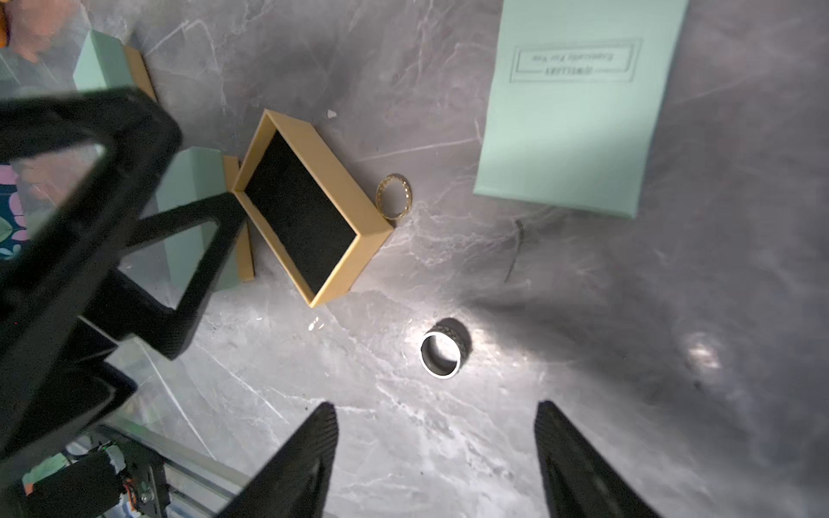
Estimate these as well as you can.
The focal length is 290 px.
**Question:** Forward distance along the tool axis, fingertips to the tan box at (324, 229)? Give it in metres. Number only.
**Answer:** 0.065

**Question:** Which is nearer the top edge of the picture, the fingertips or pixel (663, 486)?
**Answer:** the fingertips

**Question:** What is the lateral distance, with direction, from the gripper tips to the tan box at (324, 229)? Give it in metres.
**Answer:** left by 0.050

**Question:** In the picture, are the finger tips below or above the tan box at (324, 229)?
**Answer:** below

